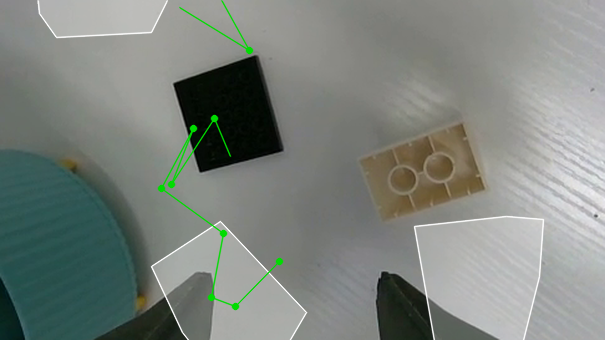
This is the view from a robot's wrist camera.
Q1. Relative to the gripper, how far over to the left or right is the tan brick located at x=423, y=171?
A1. Right by 5.5 centimetres

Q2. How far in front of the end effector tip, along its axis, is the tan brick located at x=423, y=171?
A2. 6.8 centimetres

